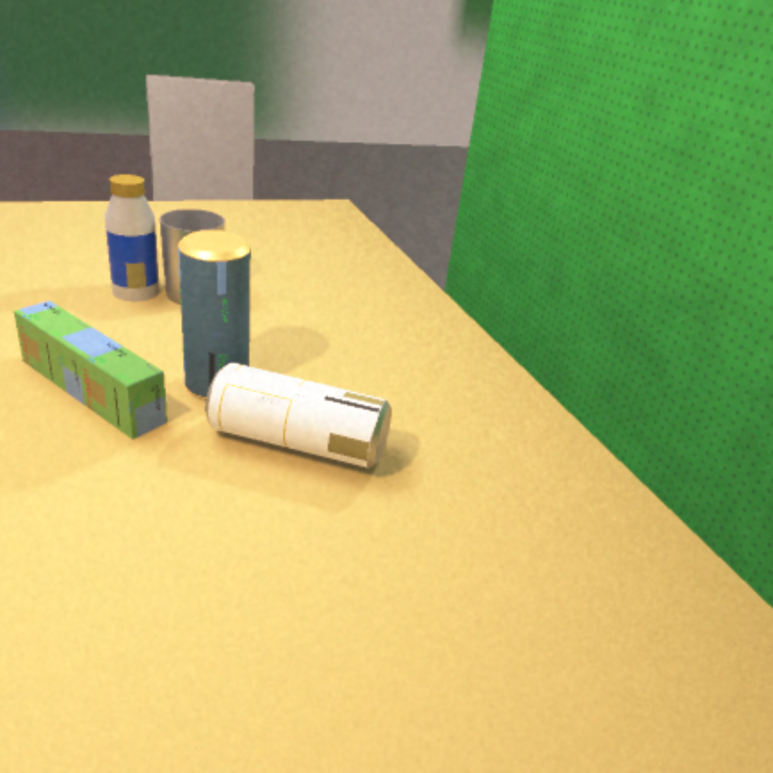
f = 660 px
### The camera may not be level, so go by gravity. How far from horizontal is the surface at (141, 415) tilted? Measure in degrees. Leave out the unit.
90

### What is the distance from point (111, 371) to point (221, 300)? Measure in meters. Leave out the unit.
0.09

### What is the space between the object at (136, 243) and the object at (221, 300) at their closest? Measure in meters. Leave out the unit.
0.15

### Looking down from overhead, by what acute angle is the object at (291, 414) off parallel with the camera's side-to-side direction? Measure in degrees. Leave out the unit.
15

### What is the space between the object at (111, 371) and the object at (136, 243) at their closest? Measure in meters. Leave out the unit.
0.11

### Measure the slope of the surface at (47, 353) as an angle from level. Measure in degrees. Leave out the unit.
90

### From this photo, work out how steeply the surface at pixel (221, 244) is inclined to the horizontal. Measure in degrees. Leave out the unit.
1

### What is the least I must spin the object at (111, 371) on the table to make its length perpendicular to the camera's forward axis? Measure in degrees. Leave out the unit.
38

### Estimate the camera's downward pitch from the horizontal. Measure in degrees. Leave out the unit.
33

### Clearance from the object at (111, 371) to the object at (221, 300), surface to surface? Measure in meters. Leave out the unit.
0.03

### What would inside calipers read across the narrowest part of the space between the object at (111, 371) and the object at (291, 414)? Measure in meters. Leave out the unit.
0.04

